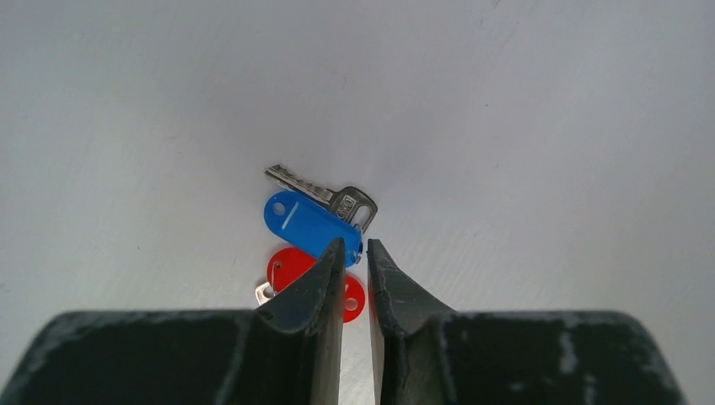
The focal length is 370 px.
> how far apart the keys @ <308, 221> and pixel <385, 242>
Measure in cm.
3.7 cm
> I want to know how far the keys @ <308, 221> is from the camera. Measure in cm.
16.3 cm
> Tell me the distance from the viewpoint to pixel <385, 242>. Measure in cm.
17.1 cm
